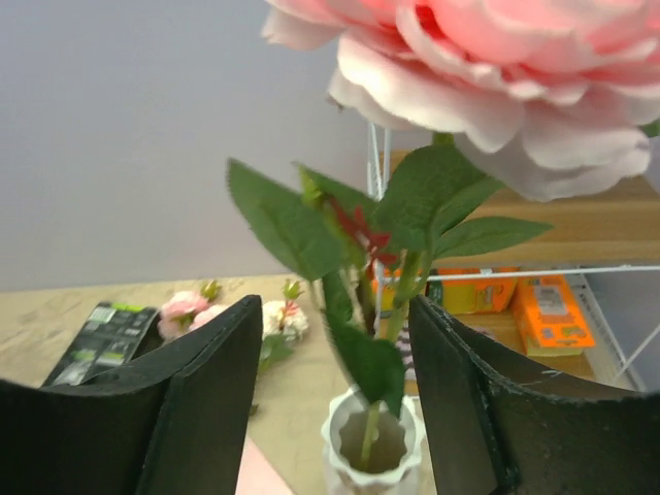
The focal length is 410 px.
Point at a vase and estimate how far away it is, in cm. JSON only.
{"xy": [402, 479], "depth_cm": 26.9}
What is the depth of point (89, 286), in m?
0.69
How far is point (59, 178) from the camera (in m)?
0.55
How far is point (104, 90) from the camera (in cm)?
46.6
